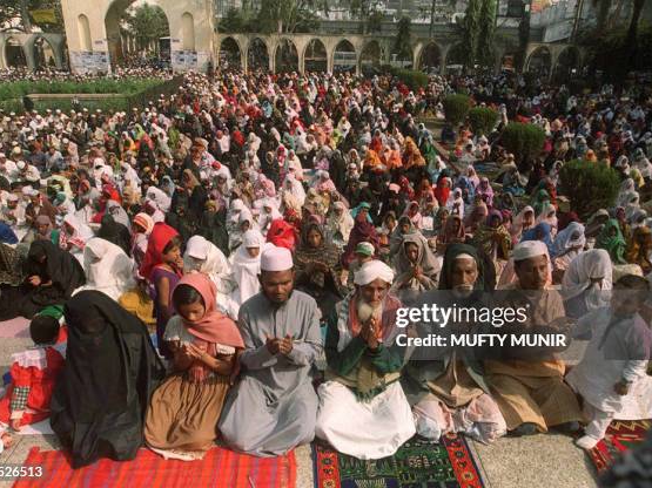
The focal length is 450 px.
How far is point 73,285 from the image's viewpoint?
4672 mm

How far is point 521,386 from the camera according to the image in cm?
305

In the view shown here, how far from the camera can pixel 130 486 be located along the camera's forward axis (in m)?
2.53

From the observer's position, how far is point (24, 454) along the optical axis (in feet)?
9.00

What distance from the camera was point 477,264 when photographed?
3339 mm

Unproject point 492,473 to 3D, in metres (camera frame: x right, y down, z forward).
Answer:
(0.98, 1.35, 2.69)

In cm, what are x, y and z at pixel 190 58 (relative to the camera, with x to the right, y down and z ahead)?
(-953, -1313, 3185)

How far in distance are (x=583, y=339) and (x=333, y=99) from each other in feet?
55.0

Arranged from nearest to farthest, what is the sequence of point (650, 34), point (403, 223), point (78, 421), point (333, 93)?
point (78, 421) → point (403, 223) → point (333, 93) → point (650, 34)

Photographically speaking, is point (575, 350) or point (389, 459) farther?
point (575, 350)

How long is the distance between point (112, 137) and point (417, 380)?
1087cm

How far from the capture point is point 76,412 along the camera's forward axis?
2.74 m

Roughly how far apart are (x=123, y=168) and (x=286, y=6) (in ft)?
116

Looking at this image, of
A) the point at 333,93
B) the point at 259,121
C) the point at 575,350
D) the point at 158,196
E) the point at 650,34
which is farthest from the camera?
the point at 650,34

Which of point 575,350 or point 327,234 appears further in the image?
point 327,234

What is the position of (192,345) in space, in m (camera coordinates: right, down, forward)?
(-0.82, 0.62, 2.76)

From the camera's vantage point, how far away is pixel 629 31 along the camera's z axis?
2379 centimetres

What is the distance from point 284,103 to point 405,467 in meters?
15.9

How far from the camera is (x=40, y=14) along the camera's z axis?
144 ft

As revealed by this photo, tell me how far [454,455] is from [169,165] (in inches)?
335

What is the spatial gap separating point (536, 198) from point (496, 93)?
1846cm

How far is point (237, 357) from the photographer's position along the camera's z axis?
9.62 feet

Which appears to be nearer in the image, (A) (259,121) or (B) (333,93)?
(A) (259,121)
